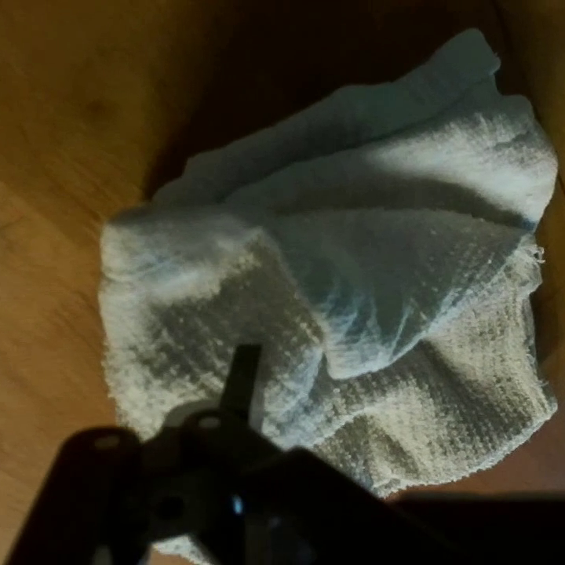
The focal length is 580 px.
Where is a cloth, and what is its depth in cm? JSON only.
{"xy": [330, 246], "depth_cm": 15.5}
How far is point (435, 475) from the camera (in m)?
0.26
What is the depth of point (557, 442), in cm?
33.3
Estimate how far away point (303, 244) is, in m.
0.15
